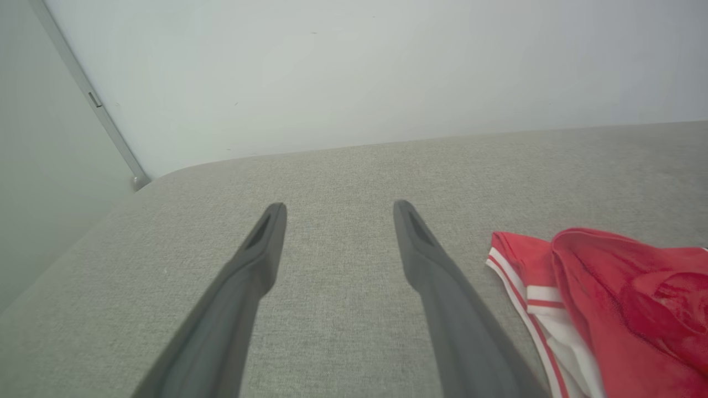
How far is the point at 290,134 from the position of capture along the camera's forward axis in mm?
658

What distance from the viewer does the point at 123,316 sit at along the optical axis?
0.706 ft

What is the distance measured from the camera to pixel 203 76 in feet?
1.949

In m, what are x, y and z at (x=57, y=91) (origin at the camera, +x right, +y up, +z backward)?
(-0.647, 0.216, -0.548)

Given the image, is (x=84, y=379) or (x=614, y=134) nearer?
(x=84, y=379)

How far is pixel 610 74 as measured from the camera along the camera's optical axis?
1.719ft

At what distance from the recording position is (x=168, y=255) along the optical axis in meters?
0.268

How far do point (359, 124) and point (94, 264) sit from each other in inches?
20.20

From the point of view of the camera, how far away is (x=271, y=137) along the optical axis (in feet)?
2.190

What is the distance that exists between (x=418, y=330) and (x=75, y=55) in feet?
2.942

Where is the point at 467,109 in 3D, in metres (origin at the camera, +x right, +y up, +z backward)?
(0.247, 0.178, -0.588)

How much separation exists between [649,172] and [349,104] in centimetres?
49.7

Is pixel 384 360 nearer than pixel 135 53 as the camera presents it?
Yes

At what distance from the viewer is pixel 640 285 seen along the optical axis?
13.9 centimetres

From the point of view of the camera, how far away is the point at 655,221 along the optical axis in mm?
220

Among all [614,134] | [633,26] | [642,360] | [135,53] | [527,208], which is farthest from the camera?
[135,53]

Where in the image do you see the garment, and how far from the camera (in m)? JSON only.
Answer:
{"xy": [608, 298], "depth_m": 0.145}

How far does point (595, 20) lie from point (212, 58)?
30.03 inches
